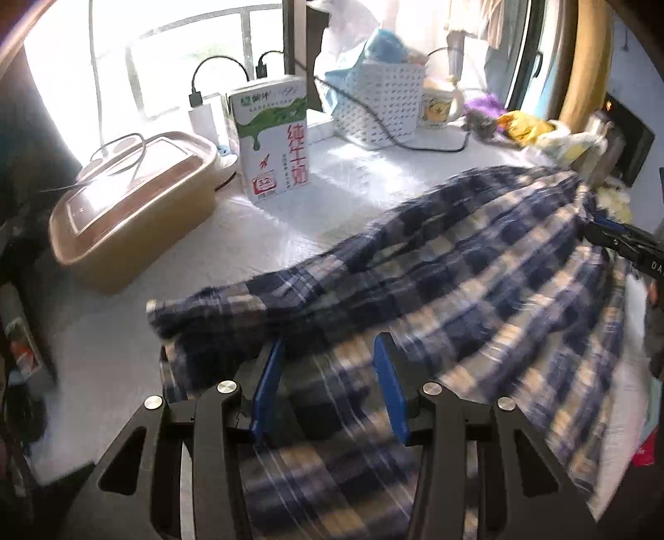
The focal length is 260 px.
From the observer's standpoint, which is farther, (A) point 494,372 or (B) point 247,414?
(A) point 494,372

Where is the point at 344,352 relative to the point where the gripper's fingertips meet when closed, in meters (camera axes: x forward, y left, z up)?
(0.004, -0.009, -0.007)

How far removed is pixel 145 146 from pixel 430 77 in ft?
1.36

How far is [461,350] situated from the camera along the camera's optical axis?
132mm

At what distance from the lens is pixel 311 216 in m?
0.21

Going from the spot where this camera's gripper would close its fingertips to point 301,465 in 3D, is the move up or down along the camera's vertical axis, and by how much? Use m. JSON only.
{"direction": "down", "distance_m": 0.059}

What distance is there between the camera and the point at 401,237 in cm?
17.0

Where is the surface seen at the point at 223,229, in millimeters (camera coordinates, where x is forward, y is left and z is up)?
(202, 89, 40)

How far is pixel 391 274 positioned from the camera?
0.16m

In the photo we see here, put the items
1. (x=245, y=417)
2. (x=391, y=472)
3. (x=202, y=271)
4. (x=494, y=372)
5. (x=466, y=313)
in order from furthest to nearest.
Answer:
1. (x=202, y=271)
2. (x=466, y=313)
3. (x=494, y=372)
4. (x=391, y=472)
5. (x=245, y=417)

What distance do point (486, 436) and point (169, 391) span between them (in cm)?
14.8

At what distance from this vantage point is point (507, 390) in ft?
0.37

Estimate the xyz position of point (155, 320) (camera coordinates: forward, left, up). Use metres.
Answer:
(0.109, 0.089, -0.023)

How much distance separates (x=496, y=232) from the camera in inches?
6.88

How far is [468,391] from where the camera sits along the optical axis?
4.57 inches

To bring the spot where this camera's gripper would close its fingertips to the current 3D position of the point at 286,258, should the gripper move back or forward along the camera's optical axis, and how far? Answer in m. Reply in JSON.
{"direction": "forward", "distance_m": 0.055}

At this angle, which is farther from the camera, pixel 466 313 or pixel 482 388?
pixel 466 313

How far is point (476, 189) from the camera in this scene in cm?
19.5

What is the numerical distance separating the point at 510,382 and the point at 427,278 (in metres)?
0.09

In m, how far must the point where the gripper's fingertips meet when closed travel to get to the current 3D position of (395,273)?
0.06

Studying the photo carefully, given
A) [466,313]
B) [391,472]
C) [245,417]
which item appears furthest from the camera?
[466,313]

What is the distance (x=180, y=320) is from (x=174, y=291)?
0.07 metres

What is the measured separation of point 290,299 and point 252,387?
67mm

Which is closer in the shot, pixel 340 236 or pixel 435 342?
pixel 435 342

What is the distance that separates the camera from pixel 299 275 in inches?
6.10

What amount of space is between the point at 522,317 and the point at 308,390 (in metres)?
0.15

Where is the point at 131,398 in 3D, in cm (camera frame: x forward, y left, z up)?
(11.6, 12.8, -8.0)
